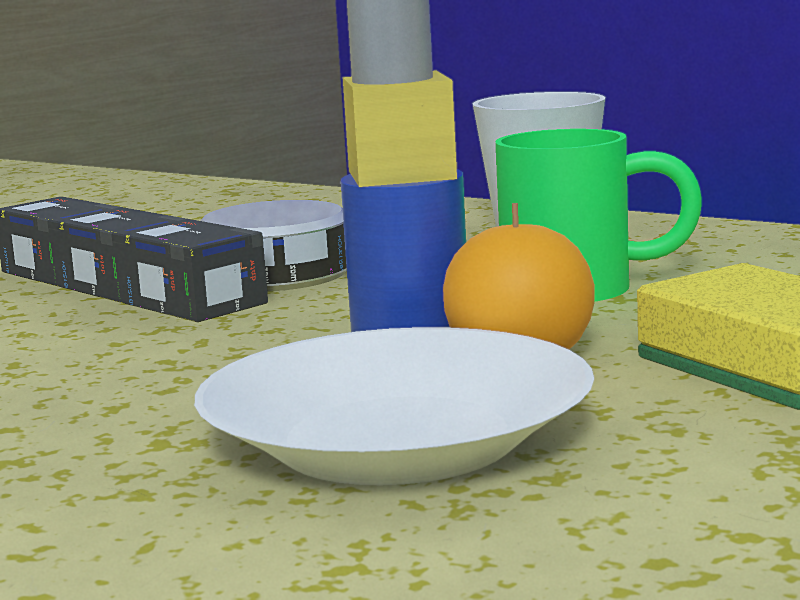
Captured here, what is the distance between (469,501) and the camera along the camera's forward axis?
51.2 centimetres

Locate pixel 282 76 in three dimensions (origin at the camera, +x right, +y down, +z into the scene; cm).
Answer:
(-35.4, -67.3, 457.9)

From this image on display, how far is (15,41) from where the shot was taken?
3890 millimetres

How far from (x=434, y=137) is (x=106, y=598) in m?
0.283

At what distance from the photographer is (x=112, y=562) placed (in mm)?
480

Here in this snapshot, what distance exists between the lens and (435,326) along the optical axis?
678mm

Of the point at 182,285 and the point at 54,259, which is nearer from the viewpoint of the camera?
the point at 182,285

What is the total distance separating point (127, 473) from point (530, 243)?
0.633 ft

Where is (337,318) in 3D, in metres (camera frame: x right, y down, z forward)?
(-0.031, 0.009, 0.752)

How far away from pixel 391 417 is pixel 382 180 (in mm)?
125

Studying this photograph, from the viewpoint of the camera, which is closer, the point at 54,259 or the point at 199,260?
the point at 199,260

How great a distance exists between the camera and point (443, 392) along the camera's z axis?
2.003ft

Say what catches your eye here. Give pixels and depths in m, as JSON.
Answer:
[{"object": "plate", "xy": [394, 401], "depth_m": 0.607}, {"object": "cylinder", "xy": [400, 250], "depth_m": 0.667}]

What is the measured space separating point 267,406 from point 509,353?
0.328ft

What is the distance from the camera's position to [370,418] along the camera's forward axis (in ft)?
1.932

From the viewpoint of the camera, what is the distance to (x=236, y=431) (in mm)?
523

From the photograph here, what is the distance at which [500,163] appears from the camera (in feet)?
2.486

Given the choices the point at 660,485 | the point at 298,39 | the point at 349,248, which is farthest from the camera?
the point at 298,39
